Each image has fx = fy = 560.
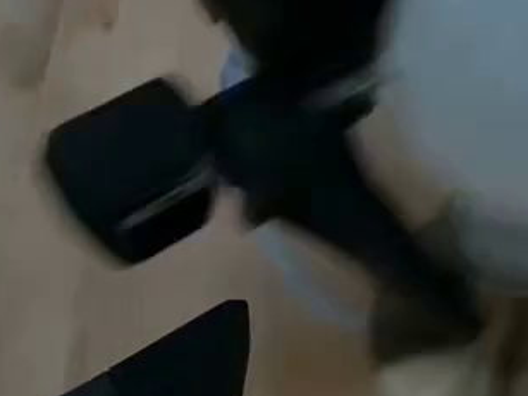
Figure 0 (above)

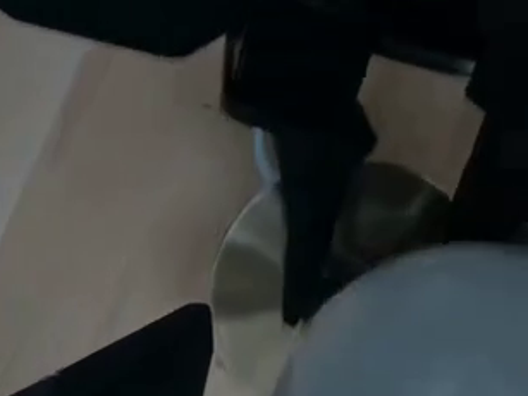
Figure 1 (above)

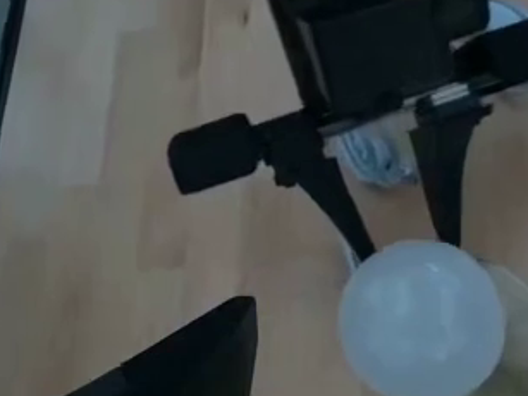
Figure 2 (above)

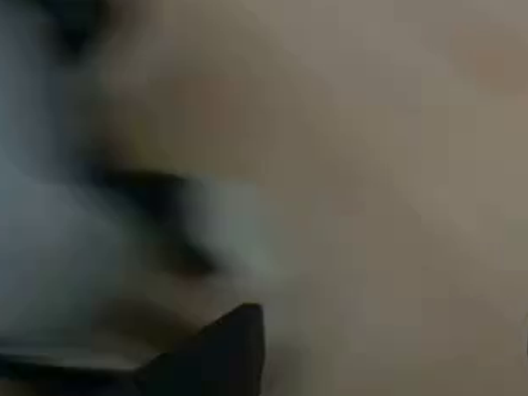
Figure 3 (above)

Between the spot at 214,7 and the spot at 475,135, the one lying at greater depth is the spot at 214,7.
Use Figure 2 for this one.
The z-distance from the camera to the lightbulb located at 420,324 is 7 inches.
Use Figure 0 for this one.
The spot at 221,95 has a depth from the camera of 6 inches.
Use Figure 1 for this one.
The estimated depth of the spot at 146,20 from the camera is 4 inches.
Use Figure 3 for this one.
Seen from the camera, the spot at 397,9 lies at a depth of 9 inches.
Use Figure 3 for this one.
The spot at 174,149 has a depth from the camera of 9 inches.
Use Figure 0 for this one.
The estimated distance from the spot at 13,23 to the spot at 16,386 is 11 inches.
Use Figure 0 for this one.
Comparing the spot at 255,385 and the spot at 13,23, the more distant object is the spot at 13,23.
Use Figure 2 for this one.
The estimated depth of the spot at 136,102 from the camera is 19 inches.
